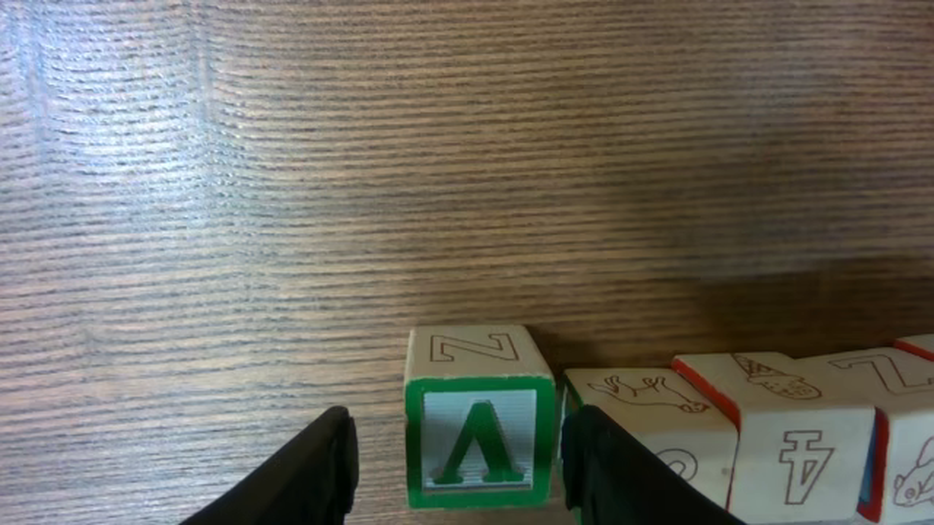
### In the wrist image, what vertical offset does the green-faced cube at 477,374 have from the end effector's pointing axis?
Up by 0.013 m.

### Looking at the image, how far left or right of the fingertips is the green-faced cube at 477,374?
Right by 0.003 m.

